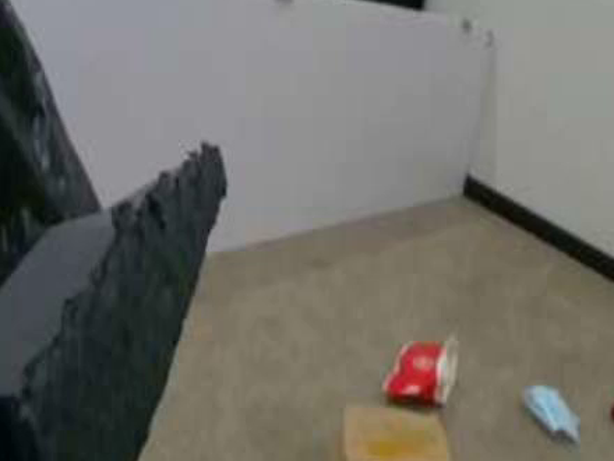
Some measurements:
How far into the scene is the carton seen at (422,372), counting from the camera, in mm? roughly 1103 mm
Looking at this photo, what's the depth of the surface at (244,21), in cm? roughly 126.4 cm
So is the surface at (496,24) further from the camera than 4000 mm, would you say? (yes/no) no
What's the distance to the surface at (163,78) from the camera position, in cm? roughly 118.1 cm
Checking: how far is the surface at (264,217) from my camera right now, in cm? roughly 143.2 cm
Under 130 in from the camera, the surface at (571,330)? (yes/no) yes
